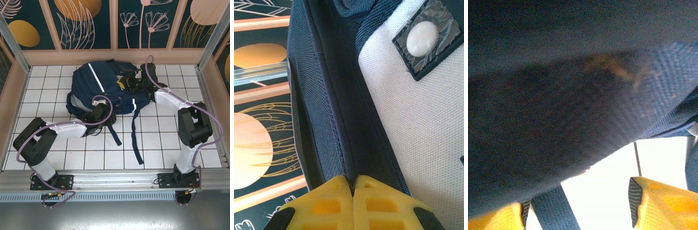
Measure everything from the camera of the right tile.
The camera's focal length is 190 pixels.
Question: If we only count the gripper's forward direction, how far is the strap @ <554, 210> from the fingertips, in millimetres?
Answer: Approx. 20 mm.

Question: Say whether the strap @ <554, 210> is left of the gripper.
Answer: Yes

